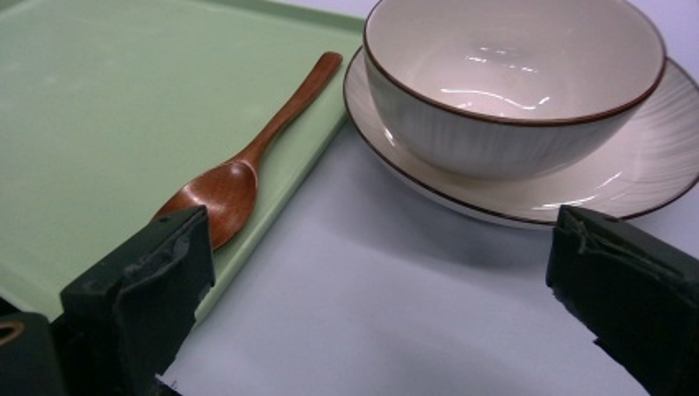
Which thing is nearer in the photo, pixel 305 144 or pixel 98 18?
pixel 305 144

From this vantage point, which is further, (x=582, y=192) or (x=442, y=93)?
(x=442, y=93)

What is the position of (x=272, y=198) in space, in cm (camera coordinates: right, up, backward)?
(-4.0, -0.1, -19.0)

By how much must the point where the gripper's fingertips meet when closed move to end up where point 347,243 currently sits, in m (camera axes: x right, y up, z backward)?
(-0.010, -0.016, -0.063)

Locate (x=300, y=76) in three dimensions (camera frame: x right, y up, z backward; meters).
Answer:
(-0.034, 0.085, -0.252)

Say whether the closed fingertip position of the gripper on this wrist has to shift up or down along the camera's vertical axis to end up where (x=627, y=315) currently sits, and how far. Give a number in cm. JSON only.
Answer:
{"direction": "down", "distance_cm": 1.7}

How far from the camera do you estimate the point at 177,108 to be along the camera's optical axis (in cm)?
23.9

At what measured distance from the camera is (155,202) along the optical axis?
193 millimetres

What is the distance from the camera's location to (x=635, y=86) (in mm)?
135

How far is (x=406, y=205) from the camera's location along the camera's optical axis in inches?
7.35

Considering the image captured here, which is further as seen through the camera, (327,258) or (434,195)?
(327,258)

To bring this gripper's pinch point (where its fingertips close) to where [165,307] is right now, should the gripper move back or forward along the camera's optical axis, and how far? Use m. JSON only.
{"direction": "back", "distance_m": 0.043}

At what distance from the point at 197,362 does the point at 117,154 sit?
14.1cm

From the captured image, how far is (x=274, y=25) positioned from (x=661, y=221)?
29.2cm

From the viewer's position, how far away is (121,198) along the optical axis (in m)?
0.195

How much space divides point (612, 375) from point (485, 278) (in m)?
0.057

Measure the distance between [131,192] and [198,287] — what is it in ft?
0.483

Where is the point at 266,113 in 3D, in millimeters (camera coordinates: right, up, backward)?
(-53, 54, -231)

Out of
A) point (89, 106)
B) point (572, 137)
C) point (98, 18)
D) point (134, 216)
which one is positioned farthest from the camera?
point (98, 18)

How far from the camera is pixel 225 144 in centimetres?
21.6

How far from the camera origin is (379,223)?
18.1 centimetres

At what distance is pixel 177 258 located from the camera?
73mm

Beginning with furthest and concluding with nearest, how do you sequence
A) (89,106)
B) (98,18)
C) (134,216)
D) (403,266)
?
(98,18)
(89,106)
(134,216)
(403,266)

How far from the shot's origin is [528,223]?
0.463 ft

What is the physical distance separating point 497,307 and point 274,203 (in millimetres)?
116

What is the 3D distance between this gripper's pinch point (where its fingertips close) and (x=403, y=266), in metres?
0.063

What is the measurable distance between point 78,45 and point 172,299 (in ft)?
1.079
